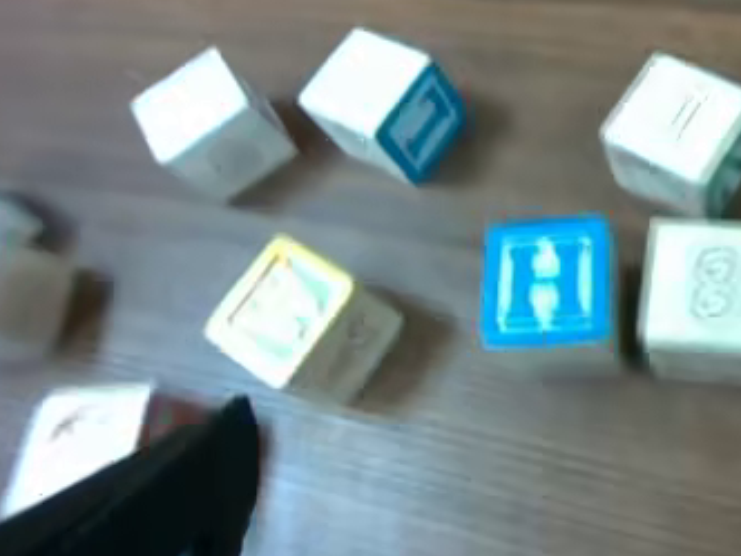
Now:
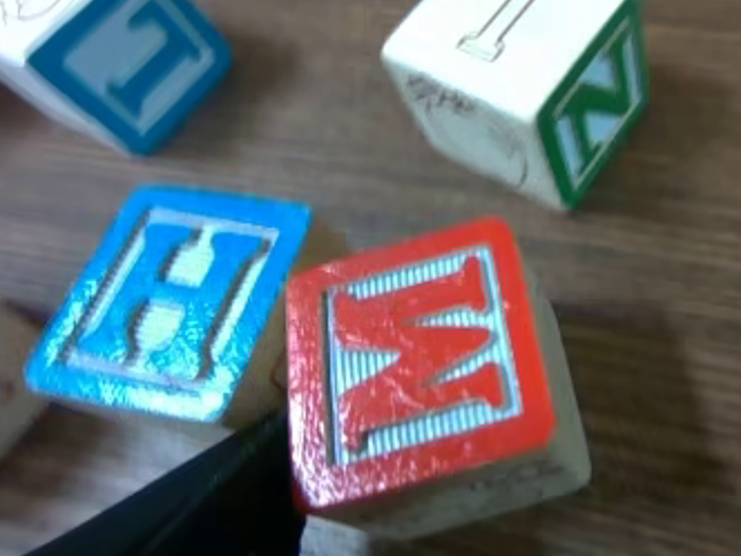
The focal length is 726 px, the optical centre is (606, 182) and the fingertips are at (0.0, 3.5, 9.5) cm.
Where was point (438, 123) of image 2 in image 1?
[629, 174]
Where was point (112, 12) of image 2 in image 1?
[413, 97]
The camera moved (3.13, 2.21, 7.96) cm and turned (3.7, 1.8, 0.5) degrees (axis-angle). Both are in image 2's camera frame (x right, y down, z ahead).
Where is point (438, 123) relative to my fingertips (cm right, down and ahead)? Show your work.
In image 1: (629, 174)
Lens distortion: small
Without the rotation = (629, 174) rotated by (-3.7, -1.8, -0.5) degrees = (606, 221)
Shift in x = 606 - 438 = 168 px
Pixels from centre = 606 - 606 = 0 px
Depth = (focal length * move right - pixels from centre * move ahead) / shift = (726 * 3.13 - 0 * 7.96) / 168 = (2272.38 - 0) / 168 = 2272.38 / 168 = 13.5 cm
Right of the camera = (x - centre x) * depth / focal length = (438 - 606) * 13.5 / 726 = -3.1 cm
Down from the camera = (y - centre y) * depth / focal length = (123 - 182) * 13.5 / 726 = -1.1 cm
Offset = (right, down, depth) - fingertips = (-3.1, -1.1, 13.5) - (0.0, 3.5, 9.5) = (-3.1, -4.6, 4.0) cm
Between the fingers? no
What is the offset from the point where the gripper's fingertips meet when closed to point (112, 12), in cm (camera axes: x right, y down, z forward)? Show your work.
In image 1: (413, 97)
Lens distortion: small
Without the rotation = (413, 97) rotated by (-3.7, -1.8, -0.5) degrees = (389, 145)
Shift in x = 389 - 112 = 277 px
Pixels from centre = 389 - 606 = -217 px
Depth = (focal length * move right - pixels from centre * move ahead) / shift = (726 * 3.13 - (-217) * 7.96) / 277 = (2272.38 - (-1727.32)) / 277 = 3999.7 / 277 = 14.4 cm
Right of the camera = (x - centre x) * depth / focal length = (112 - 606) * 14.4 / 726 = -9.8 cm
Down from the camera = (y - centre y) * depth / focal length = (12 - 182) * 14.4 / 726 = -3.4 cm
Offset = (right, down, depth) - fingertips = (-9.8, -3.4, 14.4) - (0.0, 3.5, 9.5) = (-9.8, -6.9, 4.9) cm
Between the fingers? no
